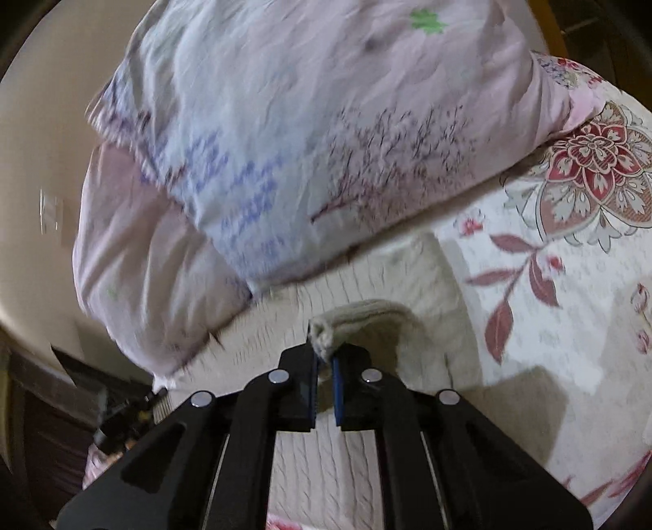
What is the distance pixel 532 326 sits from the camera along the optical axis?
109 mm

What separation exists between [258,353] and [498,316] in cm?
25.2

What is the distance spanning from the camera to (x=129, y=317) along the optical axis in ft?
1.050

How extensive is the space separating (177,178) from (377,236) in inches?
8.53

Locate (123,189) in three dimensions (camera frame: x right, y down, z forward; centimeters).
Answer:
(-26.0, -9.9, 23.3)

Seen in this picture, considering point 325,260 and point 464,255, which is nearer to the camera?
point 464,255

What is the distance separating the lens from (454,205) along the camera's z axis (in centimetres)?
18.6

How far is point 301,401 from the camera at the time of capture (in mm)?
72

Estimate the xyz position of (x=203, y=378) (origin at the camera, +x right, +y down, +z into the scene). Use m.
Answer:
(-0.207, 0.190, 0.359)

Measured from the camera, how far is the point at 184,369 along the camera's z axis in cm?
44.3

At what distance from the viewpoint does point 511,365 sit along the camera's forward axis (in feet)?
0.358

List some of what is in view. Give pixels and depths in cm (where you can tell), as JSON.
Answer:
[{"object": "dark tree", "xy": [380, 163], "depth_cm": 15.7}, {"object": "large red medallion", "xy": [594, 151]}, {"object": "sweater", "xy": [366, 318], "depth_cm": 11.3}]

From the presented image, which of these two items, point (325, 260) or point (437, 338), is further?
point (325, 260)

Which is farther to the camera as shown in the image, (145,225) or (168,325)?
(168,325)

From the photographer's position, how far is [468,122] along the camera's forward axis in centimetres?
12.3

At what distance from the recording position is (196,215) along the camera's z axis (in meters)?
0.244

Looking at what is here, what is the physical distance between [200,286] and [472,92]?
361 mm

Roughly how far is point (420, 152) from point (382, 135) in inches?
1.09
